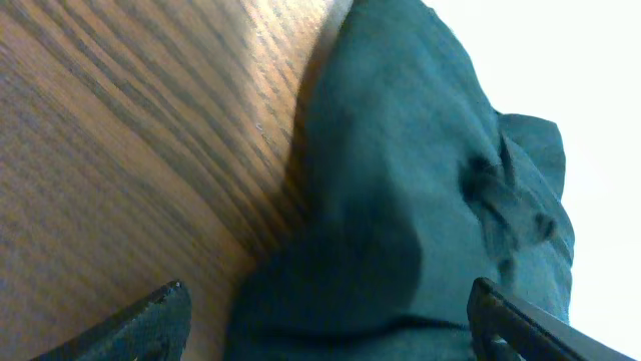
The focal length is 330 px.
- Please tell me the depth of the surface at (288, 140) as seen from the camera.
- around 14.3 cm
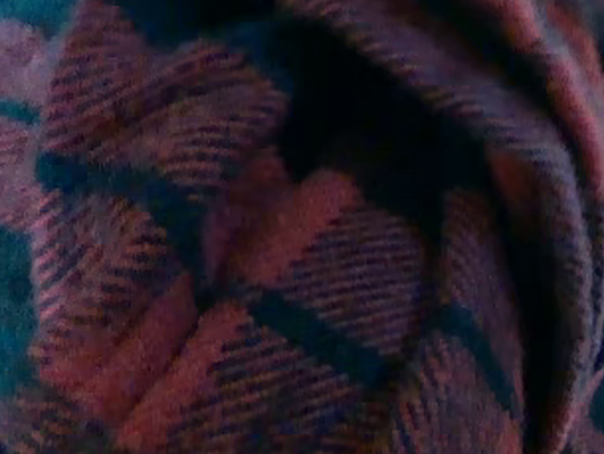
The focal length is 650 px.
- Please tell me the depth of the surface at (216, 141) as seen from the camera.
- around 7.2 cm
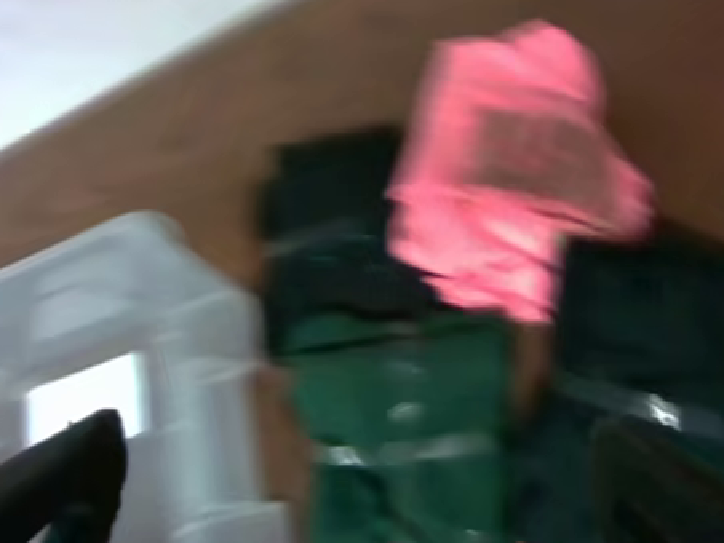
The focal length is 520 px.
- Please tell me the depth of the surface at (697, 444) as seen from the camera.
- around 28.0 cm
